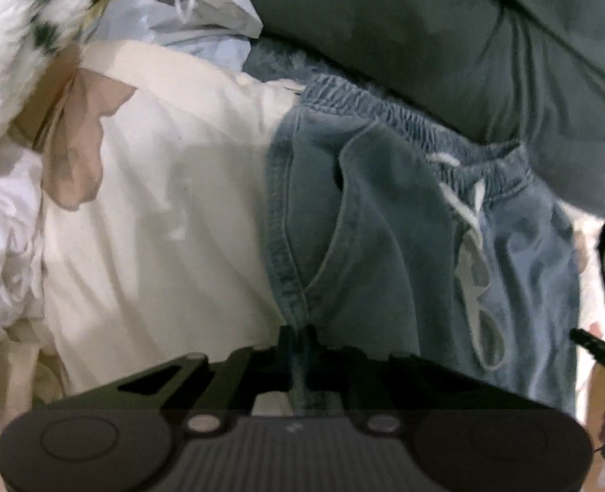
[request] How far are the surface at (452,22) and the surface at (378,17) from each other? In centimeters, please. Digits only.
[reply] 7.7
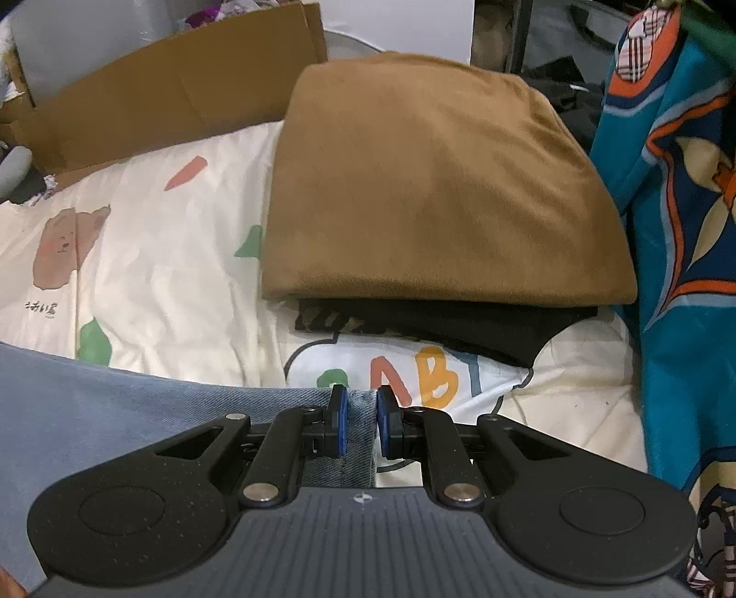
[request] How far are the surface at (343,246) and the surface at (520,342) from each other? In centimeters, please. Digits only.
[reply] 13.9
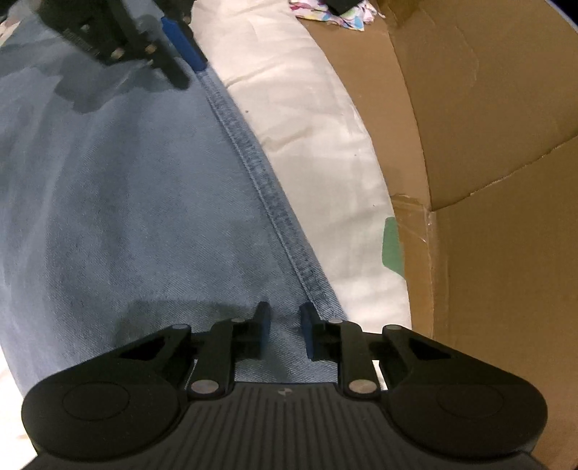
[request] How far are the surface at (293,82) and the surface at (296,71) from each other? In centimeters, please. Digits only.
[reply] 1.4
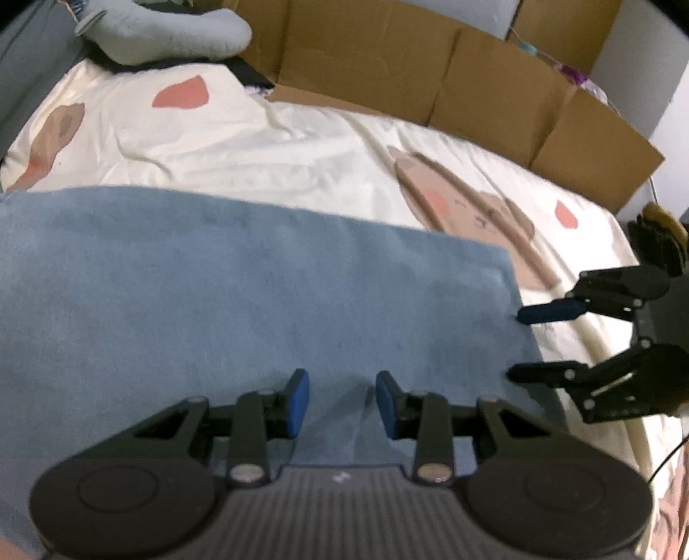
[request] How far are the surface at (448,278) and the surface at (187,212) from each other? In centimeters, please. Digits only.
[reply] 19.5
